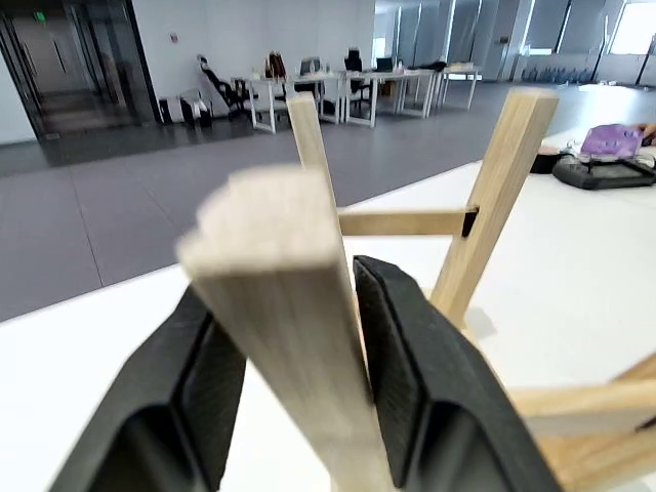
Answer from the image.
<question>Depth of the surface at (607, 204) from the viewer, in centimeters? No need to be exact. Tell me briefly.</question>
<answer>The surface at (607, 204) has a depth from the camera of 56 cm.</answer>
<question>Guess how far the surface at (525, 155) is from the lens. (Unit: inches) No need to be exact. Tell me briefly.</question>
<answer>The camera sees the surface at (525, 155) at a depth of 7 in.</answer>
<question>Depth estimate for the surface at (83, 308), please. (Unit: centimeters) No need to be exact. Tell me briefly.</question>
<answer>The distance from the camera to the surface at (83, 308) is 34 cm.</answer>
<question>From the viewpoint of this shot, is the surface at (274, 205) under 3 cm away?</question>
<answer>No</answer>
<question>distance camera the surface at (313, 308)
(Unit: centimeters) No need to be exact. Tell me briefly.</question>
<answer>The estimated depth of the surface at (313, 308) from the camera is 6 cm.</answer>
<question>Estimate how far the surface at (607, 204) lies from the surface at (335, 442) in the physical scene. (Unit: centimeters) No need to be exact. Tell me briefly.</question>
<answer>The surface at (335, 442) and the surface at (607, 204) sit about 70 cm from each other.</answer>
